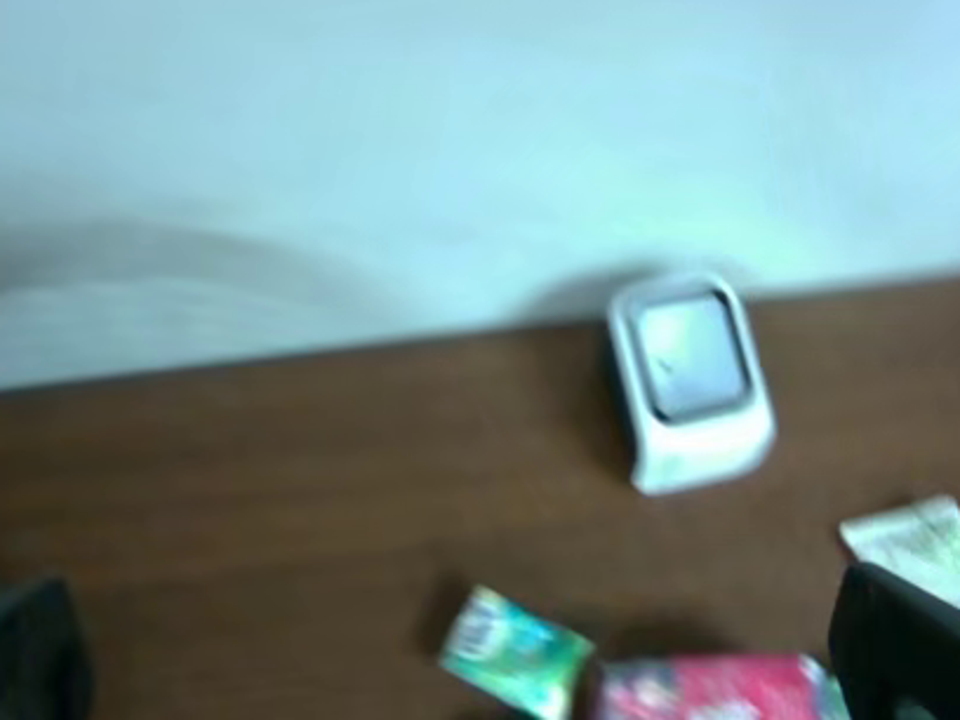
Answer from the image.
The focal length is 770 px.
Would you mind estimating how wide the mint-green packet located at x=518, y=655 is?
50 mm
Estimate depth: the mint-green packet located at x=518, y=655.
445 mm
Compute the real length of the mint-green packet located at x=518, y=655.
77 mm
